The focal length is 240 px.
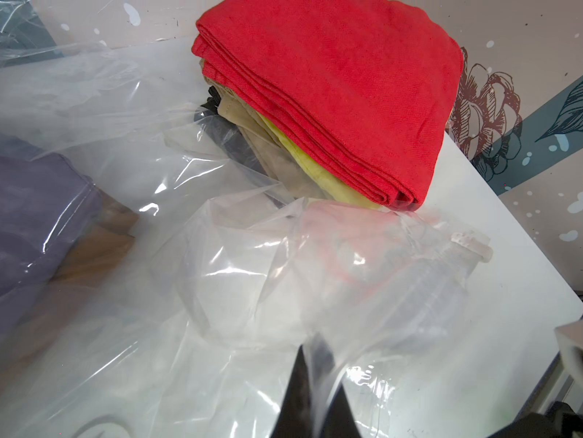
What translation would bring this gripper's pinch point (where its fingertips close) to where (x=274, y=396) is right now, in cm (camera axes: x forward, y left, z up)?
(17.1, 2.5, -12.7)

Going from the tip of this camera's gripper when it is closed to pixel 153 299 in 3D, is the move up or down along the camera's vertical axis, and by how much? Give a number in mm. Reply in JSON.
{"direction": "down", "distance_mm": 34}

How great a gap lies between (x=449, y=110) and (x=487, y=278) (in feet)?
0.80

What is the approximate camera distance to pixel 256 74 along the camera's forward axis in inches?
8.91

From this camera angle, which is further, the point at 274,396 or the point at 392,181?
the point at 274,396

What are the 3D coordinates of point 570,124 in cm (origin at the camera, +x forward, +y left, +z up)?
(33.5, -42.5, 13.4)

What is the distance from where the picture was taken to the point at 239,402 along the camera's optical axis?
262 millimetres

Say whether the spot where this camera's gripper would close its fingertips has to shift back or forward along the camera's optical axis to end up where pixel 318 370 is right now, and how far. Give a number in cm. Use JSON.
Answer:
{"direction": "back", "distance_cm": 1.9}

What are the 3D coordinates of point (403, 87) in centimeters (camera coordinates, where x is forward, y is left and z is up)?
(26.8, -12.9, 14.1)

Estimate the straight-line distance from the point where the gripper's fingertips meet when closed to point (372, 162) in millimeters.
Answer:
185

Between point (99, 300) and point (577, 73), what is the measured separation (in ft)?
2.18

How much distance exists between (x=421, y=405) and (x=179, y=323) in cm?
29.4

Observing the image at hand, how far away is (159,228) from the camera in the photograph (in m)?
0.31

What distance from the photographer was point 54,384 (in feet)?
0.82

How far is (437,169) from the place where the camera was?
0.41 metres

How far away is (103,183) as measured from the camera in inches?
12.64

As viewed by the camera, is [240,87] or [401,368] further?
[401,368]

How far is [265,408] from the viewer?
262 millimetres

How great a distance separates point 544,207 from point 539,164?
77 mm

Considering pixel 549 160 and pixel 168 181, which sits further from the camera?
pixel 549 160

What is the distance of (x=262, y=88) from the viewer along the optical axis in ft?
0.77

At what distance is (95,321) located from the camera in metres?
0.27

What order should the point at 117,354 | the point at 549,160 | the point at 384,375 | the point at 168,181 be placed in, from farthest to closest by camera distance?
the point at 549,160 → the point at 168,181 → the point at 384,375 → the point at 117,354

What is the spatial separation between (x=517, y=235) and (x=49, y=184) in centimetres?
63.7

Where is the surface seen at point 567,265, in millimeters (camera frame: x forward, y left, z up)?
(410, -508, -81)

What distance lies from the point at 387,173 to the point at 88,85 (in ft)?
1.39

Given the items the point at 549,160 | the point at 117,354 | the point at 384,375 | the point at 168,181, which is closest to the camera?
the point at 117,354
